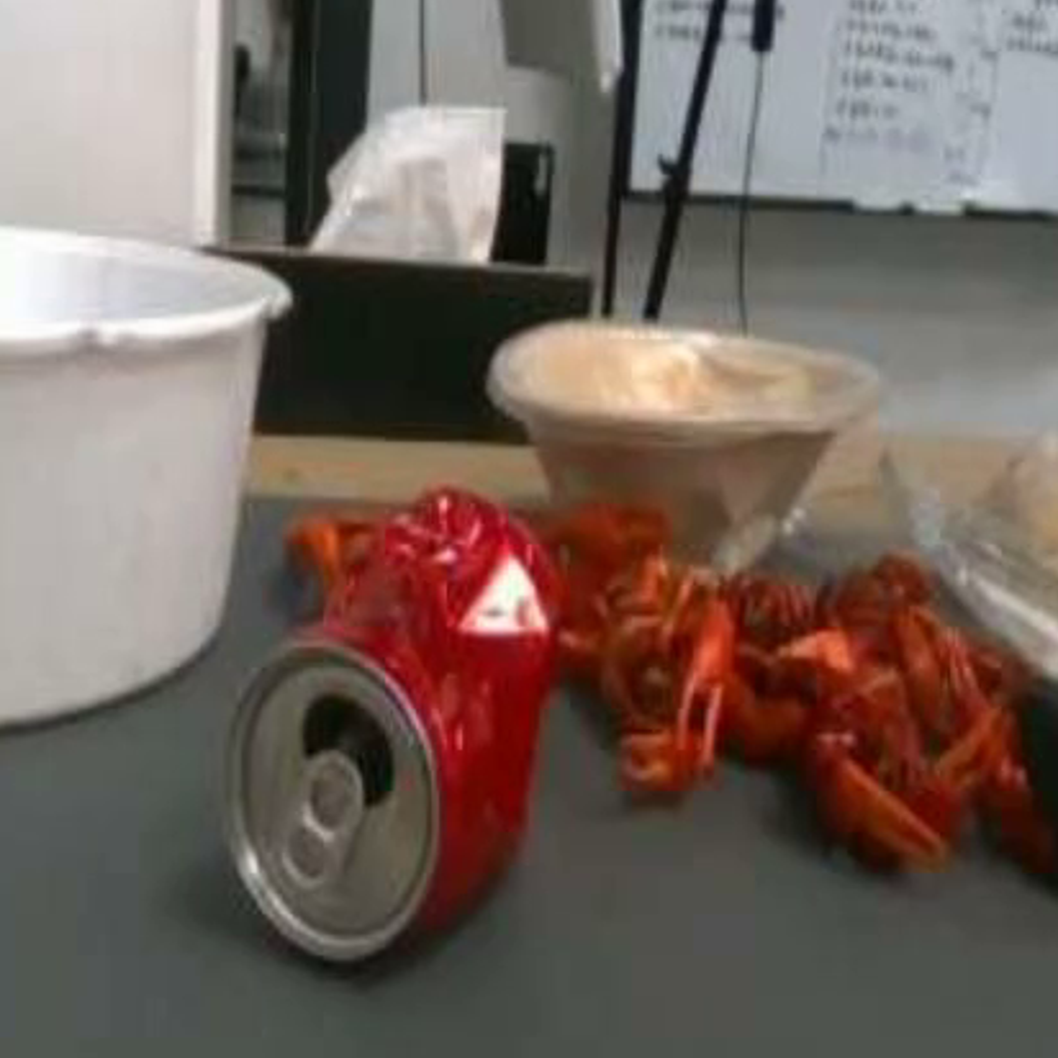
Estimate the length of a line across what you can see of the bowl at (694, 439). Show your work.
True span ≈ 12.7 cm
Endpoints: (492, 396), (818, 466)
Span in the image = √((818 − 492)² + (466 − 396)²) = 333 px
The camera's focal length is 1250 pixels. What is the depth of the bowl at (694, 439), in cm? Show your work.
Depth = focal length × true span / span in the image = 1250 × 12.7 / 333 = 47.7 cm
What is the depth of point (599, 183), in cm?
268.0
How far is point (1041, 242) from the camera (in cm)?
286.7
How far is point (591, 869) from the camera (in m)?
0.322
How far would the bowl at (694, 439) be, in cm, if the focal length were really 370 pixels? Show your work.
Depth = focal length × true span / span in the image = 370 × 12.7 / 333 = 14.1 cm
